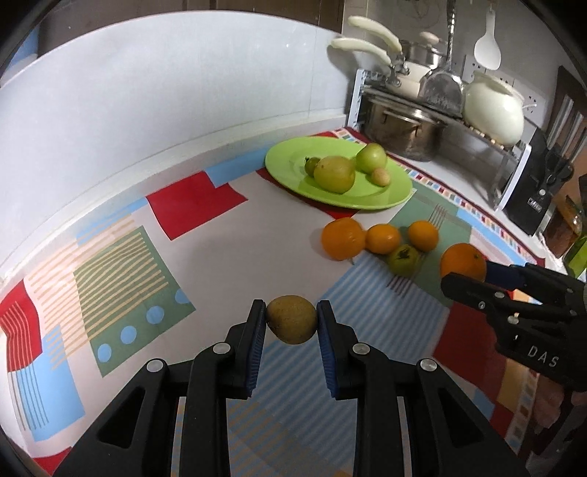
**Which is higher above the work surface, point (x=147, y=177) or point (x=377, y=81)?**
Point (x=377, y=81)

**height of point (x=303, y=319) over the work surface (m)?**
0.055 m

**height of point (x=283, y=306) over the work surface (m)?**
0.057 m

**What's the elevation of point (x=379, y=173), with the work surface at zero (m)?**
0.026 m

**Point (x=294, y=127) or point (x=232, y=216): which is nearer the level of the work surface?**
Point (x=232, y=216)

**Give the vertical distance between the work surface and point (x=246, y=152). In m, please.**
0.019 m

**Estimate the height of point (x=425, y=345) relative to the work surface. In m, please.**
0.000 m

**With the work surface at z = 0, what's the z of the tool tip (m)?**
0.040 m

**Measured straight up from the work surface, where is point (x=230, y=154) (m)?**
0.024 m

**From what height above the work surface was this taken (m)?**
0.159 m

